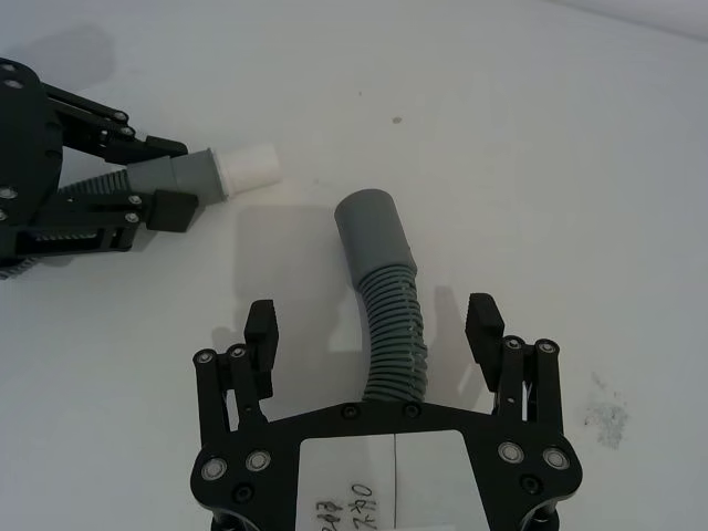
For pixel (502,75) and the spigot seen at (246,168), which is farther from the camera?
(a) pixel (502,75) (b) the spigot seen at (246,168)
(a)
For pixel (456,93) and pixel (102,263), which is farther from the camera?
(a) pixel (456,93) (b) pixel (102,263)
(a)
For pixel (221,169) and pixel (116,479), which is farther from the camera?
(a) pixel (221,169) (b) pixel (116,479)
(a)
